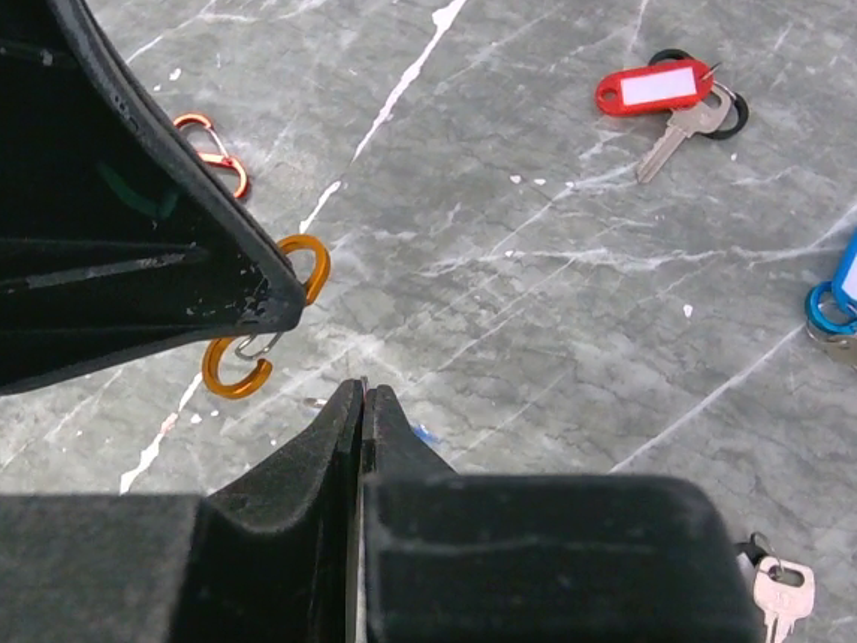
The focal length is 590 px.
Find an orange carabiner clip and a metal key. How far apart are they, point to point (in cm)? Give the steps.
Orange carabiner clip: at (223, 160), depth ~ 27.1 cm
Metal key: at (702, 118), depth ~ 25.8 cm
Offset in the image plane ~ 21.6 cm
Depth offset = 27.1 - 25.8 = 1.3 cm
Total distance = sqrt(offset in the image plane**2 + depth offset**2) = sqrt(21.6**2 + 1.3**2) = 21.6 cm
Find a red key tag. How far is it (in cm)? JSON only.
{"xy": [666, 85], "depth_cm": 25.8}
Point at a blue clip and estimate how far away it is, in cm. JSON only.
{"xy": [812, 307], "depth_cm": 24.0}
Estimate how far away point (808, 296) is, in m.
0.243
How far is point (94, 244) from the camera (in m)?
0.112
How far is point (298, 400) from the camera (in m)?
0.252
